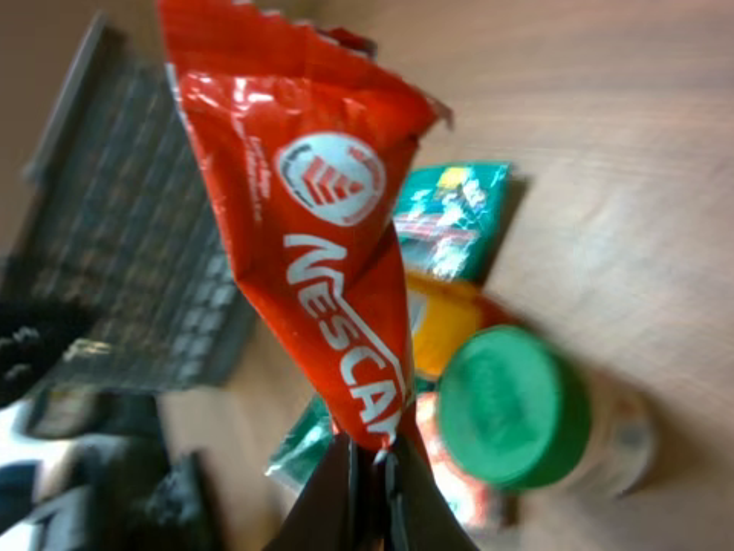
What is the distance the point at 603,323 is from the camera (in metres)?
0.266

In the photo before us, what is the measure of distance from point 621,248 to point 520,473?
151 millimetres

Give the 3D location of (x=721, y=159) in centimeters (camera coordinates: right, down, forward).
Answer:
(17.7, -5.8, 24.3)

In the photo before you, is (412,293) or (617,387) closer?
(617,387)

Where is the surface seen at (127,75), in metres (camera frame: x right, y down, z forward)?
(-0.232, -0.194, 0.481)

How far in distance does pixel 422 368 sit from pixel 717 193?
0.172m

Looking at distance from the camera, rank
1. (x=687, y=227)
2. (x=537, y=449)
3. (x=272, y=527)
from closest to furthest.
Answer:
(x=537, y=449) → (x=687, y=227) → (x=272, y=527)

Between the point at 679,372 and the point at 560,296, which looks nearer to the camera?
the point at 679,372

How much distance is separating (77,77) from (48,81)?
0.425m

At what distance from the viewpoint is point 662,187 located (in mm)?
263

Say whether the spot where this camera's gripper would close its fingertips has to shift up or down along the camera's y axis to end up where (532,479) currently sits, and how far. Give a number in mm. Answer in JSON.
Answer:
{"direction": "down", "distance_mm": 42}

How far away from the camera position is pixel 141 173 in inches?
20.35

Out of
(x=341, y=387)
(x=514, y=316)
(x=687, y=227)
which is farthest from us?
(x=514, y=316)

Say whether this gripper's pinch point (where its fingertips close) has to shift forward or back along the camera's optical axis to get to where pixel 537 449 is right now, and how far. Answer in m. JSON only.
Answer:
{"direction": "forward", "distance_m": 0.085}

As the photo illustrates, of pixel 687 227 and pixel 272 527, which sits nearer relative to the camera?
pixel 687 227

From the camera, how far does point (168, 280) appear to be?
573 millimetres

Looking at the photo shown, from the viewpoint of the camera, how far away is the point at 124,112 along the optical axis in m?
0.490

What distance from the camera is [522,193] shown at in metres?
0.342

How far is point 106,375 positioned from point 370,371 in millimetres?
588

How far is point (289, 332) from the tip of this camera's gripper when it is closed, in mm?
34

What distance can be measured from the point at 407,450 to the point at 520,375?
0.127 meters

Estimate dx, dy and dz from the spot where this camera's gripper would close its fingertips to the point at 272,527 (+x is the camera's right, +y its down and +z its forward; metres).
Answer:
(-0.087, 0.197, 0.361)

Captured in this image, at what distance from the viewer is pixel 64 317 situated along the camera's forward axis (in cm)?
36.2

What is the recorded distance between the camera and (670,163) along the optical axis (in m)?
0.264

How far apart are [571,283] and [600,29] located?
0.591ft

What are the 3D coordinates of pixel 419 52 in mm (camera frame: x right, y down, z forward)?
(55, -233, 516)

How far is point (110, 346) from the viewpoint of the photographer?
1.857ft
